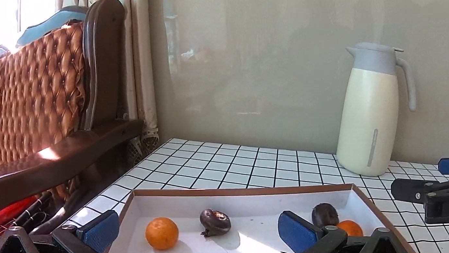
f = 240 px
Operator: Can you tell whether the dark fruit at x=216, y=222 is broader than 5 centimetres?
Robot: No.
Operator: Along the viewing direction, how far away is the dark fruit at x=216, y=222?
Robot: 28.8 centimetres.
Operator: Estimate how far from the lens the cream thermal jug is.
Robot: 38.0 centimetres.
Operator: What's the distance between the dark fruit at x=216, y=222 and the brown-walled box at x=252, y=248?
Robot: 5.5 centimetres.
